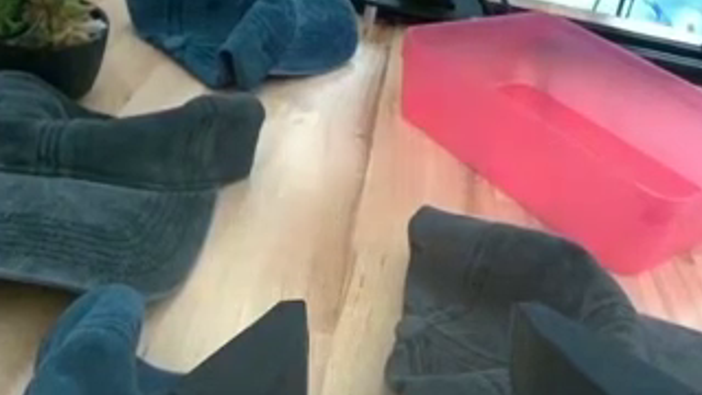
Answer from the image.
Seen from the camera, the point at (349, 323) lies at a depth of 0.380 metres.
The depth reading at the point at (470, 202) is 0.495 metres.
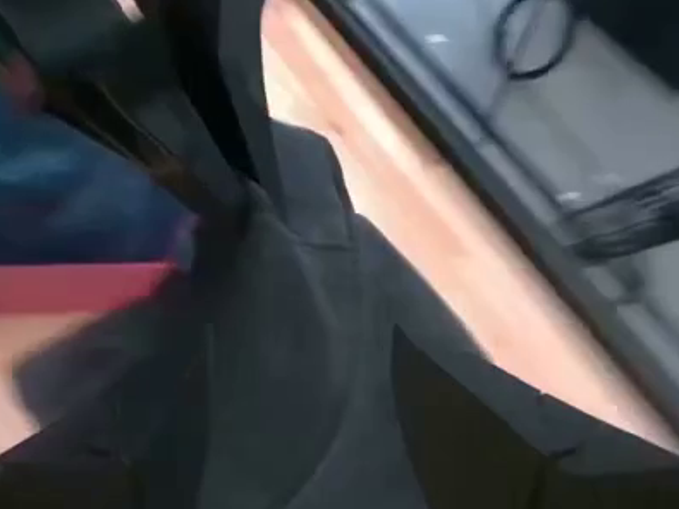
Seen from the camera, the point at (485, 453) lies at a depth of 0.077 metres.
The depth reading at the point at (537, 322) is 0.416 metres.
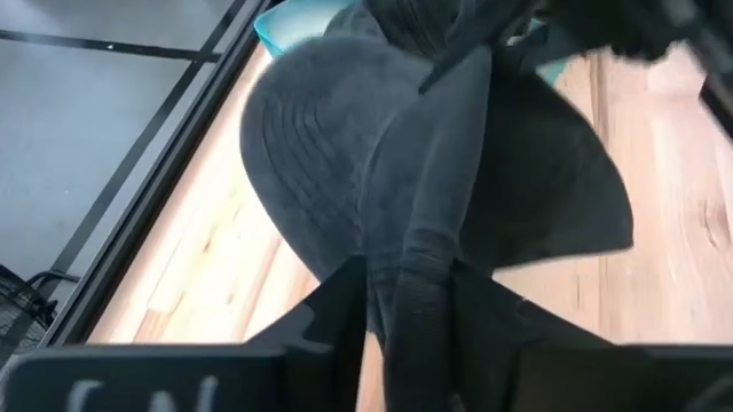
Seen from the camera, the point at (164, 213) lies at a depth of 0.356 metres.
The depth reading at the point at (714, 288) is 0.267 metres.
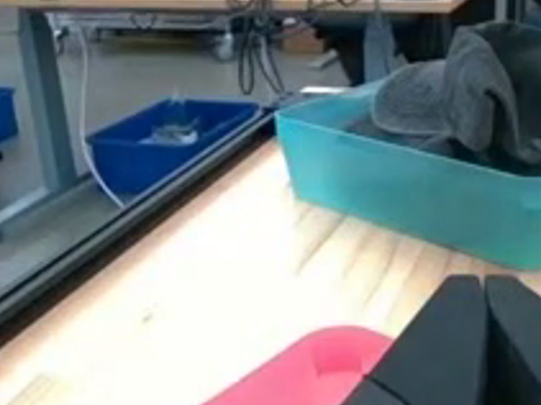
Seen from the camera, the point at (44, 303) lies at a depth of 0.537 metres.
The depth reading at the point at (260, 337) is 0.477 metres.
